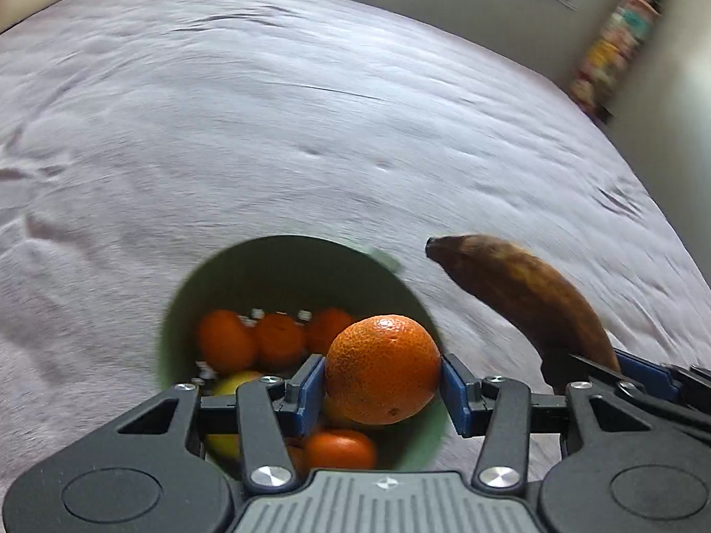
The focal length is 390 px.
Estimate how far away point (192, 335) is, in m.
0.242
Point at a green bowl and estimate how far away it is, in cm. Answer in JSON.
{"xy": [287, 274], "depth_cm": 29.8}
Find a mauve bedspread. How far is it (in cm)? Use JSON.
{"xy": [156, 121], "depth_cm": 43.1}
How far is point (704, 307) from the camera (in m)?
0.685
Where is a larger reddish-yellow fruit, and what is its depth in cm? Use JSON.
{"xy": [383, 364], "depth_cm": 12.8}
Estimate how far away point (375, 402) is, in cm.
12.9
